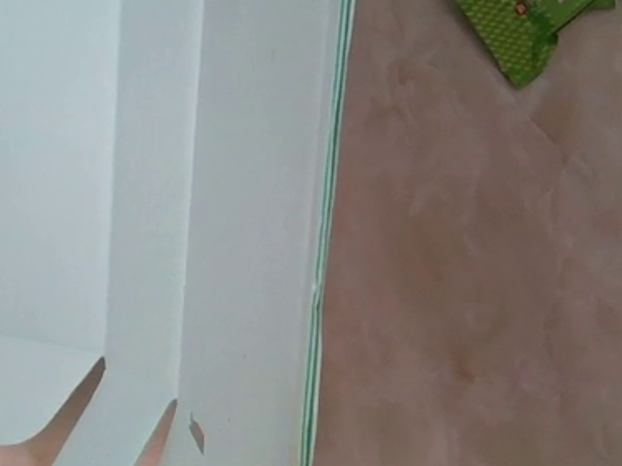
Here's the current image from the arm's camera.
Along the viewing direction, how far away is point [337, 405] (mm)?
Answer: 298 mm.
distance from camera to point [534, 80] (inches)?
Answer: 14.2 in.
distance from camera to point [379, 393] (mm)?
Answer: 303 mm.
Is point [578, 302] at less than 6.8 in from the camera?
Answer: No.
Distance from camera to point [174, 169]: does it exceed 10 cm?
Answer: Yes.
